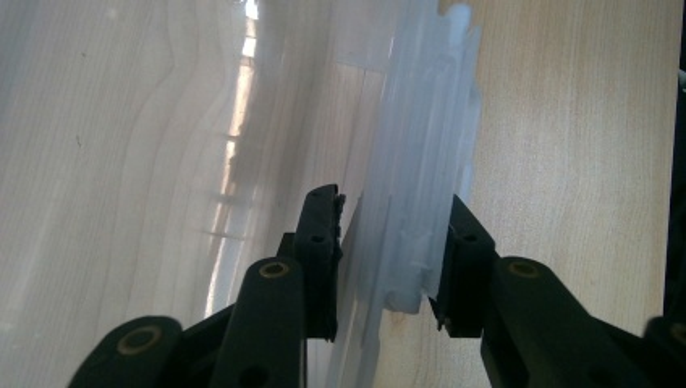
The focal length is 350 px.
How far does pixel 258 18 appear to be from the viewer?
0.170 meters

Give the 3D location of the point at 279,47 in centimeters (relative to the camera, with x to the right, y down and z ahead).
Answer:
(-3.1, -7.1, 16.9)

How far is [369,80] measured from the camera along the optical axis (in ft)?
0.560

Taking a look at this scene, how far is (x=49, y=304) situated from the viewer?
0.154 m

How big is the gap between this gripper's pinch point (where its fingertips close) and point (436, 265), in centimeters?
3.9

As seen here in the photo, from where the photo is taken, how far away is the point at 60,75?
16.2 centimetres

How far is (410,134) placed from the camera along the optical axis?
0.246ft

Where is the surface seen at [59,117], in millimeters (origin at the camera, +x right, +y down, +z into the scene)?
(-131, -35, 160)

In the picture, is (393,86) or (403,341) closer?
(393,86)

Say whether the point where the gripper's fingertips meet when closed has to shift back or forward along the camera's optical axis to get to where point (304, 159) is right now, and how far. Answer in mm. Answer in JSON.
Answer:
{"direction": "forward", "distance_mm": 52}

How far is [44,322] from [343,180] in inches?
5.76

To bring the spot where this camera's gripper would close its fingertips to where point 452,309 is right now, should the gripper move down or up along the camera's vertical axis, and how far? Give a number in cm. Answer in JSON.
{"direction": "down", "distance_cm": 1.8}

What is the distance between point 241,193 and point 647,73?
213 mm

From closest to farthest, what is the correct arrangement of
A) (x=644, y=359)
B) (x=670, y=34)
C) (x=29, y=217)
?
(x=644, y=359) → (x=29, y=217) → (x=670, y=34)

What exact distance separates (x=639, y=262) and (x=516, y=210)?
0.217 feet

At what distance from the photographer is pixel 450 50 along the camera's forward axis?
2.98 inches

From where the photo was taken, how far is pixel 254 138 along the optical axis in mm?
165

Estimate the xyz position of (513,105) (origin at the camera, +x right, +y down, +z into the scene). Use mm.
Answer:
(85, -44, 174)

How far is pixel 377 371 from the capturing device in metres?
0.160

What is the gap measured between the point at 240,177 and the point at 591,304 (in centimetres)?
17.8

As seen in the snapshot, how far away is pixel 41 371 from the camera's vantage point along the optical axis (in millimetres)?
151

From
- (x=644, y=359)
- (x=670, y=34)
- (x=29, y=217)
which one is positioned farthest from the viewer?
(x=670, y=34)

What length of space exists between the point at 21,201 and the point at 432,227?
7.16 inches

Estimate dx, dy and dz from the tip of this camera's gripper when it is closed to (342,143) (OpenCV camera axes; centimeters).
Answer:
(-1.0, -3.2, 5.4)

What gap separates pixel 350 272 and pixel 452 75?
50mm

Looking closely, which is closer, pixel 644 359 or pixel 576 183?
pixel 644 359

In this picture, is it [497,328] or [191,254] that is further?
[191,254]
